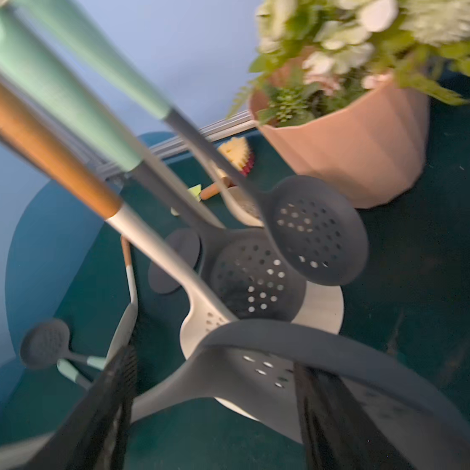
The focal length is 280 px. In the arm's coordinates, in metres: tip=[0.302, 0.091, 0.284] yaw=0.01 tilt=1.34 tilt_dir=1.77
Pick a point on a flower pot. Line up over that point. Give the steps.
Flower pot: pixel (360, 148)
Going straight down, the gripper lands at: (411, 461)
Error right in the image ≈ 0.082 m, after correcting for the viewing angle (in raw pixels, the point is left of the landing spot)
Error up in the image ≈ 0.228 m
Image right, in the arm's axes = (cos(yaw), sin(yaw)) = (cos(0.01), sin(0.01)) = (1.000, 0.010)
Image up, in the arm's axes = (-sin(yaw), cos(yaw)) = (-0.010, 1.000)
Move = error right · image right + error up · image up = 0.082 · (1.000, 0.010) + 0.228 · (-0.010, 1.000) = (0.080, 0.229) m
Target = tip + move = (0.302, 0.091) + (0.080, 0.229) = (0.382, 0.320) m
Length of the move = √(0.080² + 0.229²) = 0.243 m
Lined up already (within 0.02 m)? 0.243 ≥ 0.02, so no
